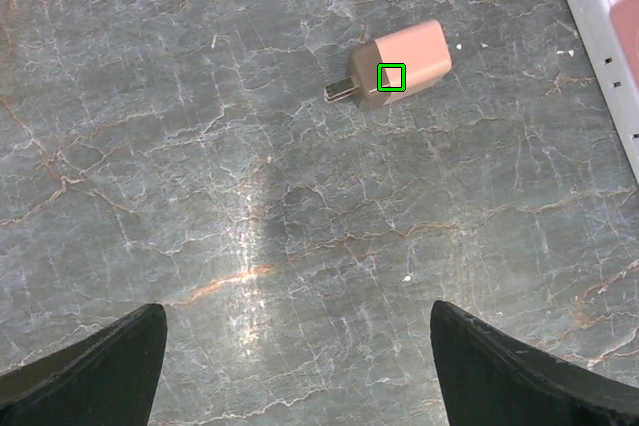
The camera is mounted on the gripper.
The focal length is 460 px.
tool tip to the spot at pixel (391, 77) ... 13.1 centimeters.
